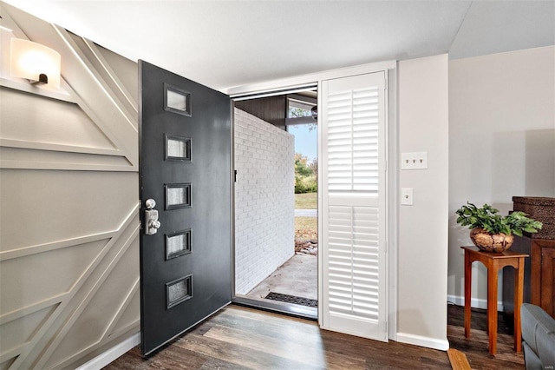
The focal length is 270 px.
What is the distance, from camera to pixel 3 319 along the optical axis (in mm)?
1388

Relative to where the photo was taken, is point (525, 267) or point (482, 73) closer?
point (525, 267)

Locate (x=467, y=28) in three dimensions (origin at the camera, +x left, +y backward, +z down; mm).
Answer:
(-1463, -2082, -1203)

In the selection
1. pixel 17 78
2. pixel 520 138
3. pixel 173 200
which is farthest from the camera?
pixel 520 138

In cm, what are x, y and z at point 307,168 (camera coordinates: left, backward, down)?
(-71, -643, -40)

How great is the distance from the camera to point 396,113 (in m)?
2.12

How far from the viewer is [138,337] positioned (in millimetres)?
2146

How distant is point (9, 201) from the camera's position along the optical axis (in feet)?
4.64

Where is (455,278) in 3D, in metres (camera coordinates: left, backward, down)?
(-1.81, -2.75, 0.95)

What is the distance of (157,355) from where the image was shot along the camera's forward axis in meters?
1.98

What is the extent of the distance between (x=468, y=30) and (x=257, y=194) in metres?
2.70

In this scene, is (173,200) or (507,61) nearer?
(173,200)

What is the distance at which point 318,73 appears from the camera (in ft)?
7.66

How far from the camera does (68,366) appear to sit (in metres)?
1.70

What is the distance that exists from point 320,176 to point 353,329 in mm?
1292

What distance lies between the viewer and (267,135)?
4031 millimetres

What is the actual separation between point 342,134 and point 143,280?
6.10 ft

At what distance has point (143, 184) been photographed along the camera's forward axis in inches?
72.8

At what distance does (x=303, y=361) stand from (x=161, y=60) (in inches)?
97.7

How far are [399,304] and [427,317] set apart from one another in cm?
21

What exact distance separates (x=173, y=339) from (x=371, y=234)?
5.89ft

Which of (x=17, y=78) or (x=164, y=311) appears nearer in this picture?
(x=17, y=78)

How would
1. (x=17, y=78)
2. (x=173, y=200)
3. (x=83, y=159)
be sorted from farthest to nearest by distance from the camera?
(x=173, y=200)
(x=83, y=159)
(x=17, y=78)
